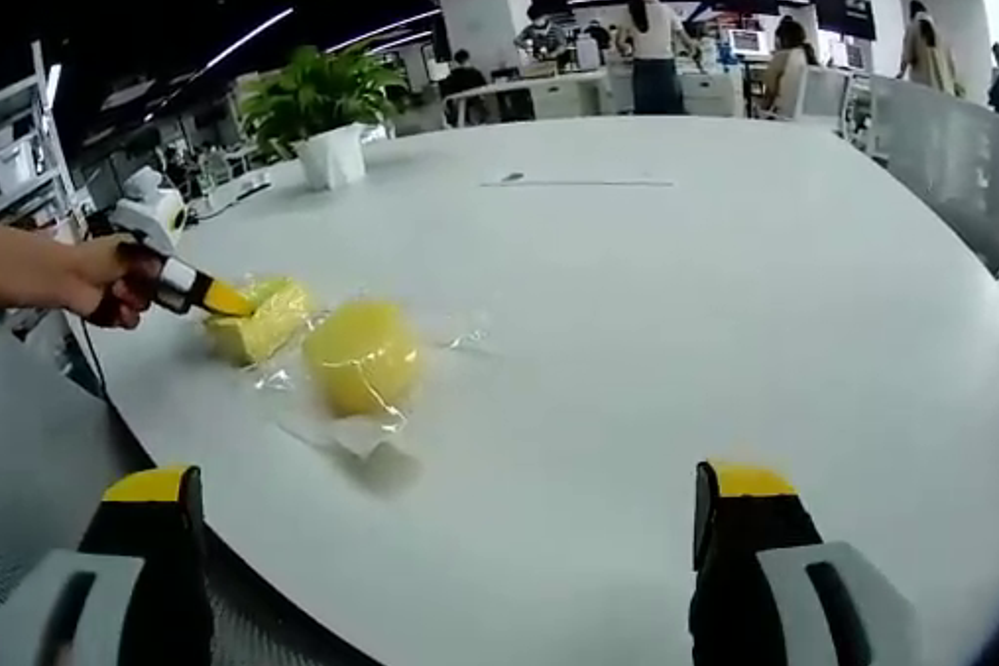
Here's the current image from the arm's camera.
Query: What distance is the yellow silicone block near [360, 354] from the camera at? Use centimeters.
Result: around 24.1 cm
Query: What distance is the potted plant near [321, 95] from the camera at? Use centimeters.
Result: around 78.0 cm
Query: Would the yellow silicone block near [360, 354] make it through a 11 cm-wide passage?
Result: yes
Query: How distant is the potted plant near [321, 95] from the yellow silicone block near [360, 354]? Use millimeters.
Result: around 735 mm
